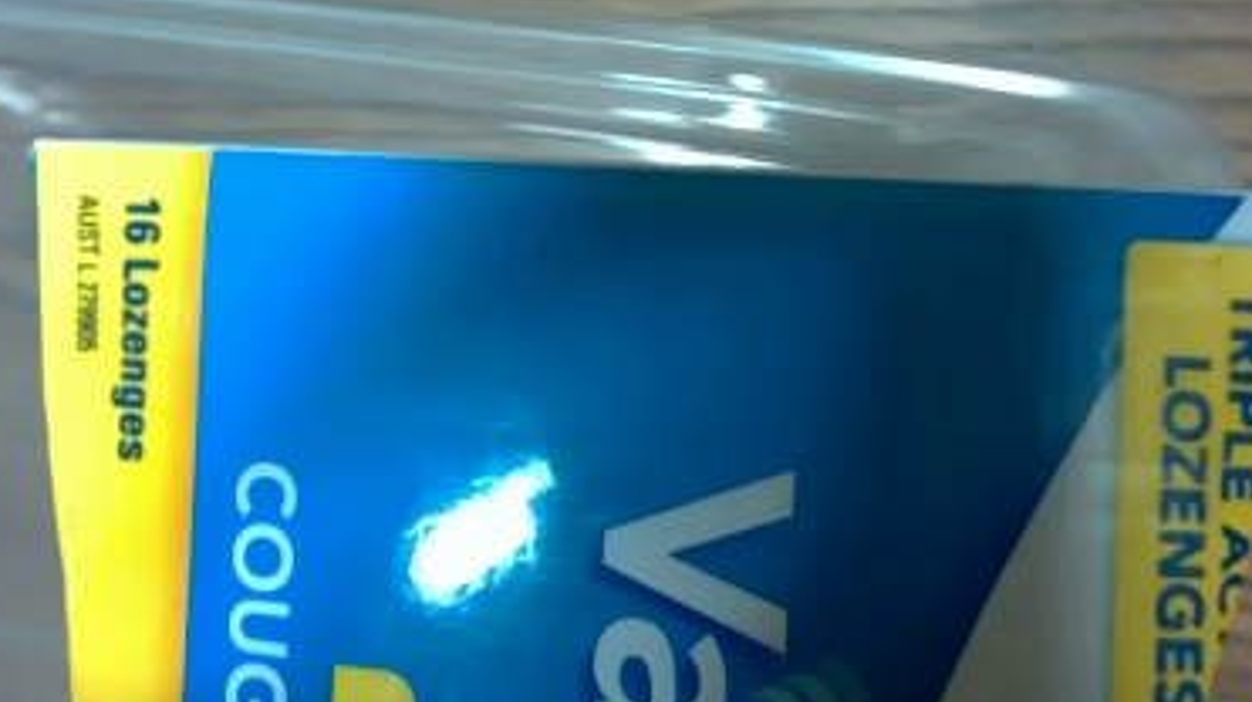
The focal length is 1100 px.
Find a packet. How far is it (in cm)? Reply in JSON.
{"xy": [656, 511], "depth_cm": 6.8}
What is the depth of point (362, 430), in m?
0.070
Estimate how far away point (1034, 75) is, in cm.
23.9
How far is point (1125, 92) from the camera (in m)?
0.236
